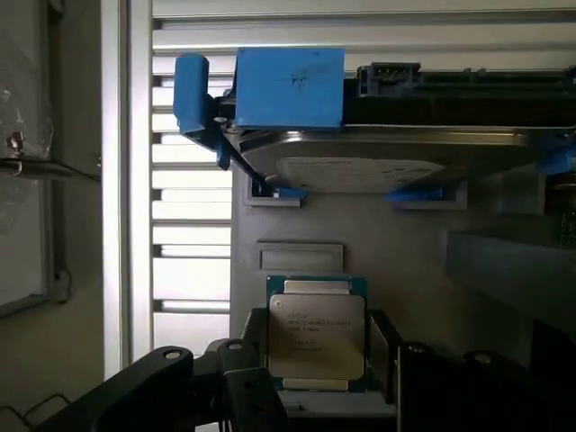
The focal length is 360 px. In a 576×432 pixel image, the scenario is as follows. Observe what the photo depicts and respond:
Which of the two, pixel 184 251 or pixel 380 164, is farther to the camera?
pixel 184 251

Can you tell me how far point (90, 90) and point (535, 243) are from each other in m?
1.222

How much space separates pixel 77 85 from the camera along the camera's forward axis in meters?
1.067

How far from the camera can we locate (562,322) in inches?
4.86

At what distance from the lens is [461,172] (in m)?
0.139

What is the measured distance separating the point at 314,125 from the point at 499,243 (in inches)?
5.14

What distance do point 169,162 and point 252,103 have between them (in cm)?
18.3

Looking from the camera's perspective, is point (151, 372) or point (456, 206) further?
point (456, 206)

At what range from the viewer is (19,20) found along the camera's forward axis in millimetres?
964

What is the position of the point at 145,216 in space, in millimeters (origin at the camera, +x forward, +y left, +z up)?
(253, 101, 3)

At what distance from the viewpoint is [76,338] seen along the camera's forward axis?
3.644 ft

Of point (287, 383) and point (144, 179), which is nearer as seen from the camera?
point (287, 383)

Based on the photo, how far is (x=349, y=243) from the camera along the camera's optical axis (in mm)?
237

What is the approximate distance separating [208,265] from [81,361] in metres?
1.129

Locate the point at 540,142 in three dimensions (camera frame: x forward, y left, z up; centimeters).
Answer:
(9.4, -6.8, 2.1)

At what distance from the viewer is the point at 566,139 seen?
0.094 m

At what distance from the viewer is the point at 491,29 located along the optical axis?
233 millimetres
